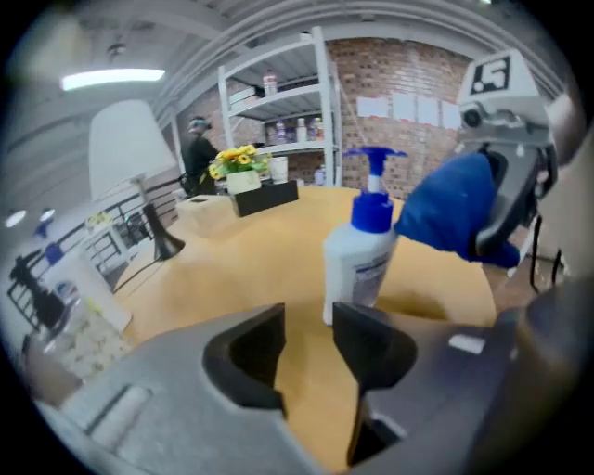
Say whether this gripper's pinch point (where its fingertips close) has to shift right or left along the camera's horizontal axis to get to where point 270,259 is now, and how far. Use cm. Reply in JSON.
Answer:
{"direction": "left", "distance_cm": 6.9}

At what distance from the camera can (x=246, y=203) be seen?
1.418ft

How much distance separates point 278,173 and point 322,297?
0.459m

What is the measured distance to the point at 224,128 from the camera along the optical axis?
160.3cm

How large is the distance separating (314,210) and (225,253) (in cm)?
29.6

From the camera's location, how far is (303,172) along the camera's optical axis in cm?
161.2

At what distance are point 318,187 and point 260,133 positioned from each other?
1.420 meters

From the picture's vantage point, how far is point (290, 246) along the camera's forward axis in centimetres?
28.4

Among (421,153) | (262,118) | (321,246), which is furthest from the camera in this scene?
(262,118)

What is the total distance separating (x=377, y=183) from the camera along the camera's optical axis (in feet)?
0.271

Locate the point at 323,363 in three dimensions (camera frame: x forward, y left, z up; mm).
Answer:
(108, -20, -126)

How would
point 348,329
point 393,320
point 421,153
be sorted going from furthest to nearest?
point 421,153
point 348,329
point 393,320

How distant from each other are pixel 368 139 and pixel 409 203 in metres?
1.615

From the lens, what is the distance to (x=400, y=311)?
5.69 inches

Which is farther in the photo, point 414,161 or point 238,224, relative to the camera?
point 414,161

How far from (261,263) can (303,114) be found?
1688mm

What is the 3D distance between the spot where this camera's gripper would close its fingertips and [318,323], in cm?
6.2

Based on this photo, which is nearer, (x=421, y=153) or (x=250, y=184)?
(x=250, y=184)

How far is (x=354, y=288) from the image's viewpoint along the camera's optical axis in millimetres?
103

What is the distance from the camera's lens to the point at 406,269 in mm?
203

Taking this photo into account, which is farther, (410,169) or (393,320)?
(410,169)

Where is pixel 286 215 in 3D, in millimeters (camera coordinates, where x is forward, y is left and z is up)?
(429, 53, 62)

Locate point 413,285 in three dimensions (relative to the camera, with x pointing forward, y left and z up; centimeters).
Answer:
(17.4, -16.8, -7.6)

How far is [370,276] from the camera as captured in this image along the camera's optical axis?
98 mm

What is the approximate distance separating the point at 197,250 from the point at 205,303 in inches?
6.99

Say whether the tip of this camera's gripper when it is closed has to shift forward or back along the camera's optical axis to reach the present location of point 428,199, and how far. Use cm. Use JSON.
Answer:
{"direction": "back", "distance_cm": 5.2}

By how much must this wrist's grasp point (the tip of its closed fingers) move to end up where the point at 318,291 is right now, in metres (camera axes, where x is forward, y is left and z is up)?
(0.076, -0.014, -0.025)
